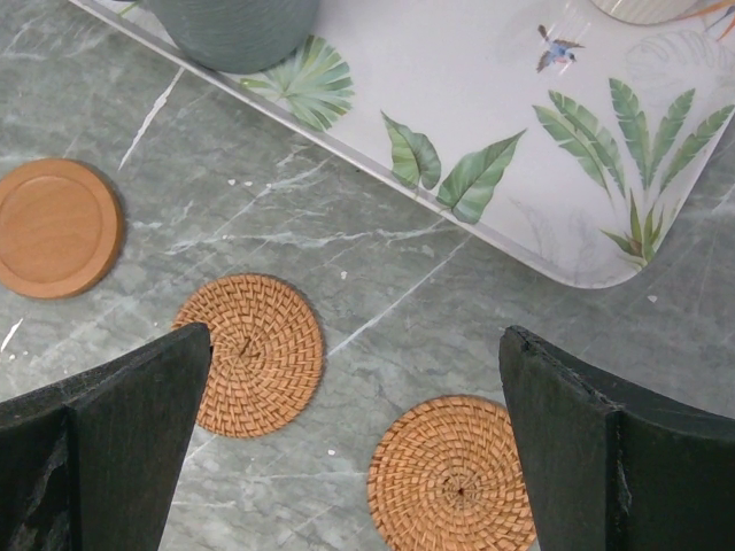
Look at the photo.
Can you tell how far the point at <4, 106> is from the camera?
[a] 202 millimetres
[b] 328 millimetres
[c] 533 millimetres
b
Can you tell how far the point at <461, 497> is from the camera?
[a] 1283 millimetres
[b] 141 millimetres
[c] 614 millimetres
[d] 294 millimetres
d
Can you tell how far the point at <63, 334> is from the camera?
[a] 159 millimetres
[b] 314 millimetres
b
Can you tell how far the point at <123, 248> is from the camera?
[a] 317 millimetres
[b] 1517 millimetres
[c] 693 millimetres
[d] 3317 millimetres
a
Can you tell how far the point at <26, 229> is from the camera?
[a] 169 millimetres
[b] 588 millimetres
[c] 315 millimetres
c
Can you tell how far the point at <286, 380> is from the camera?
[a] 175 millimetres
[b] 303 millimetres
b
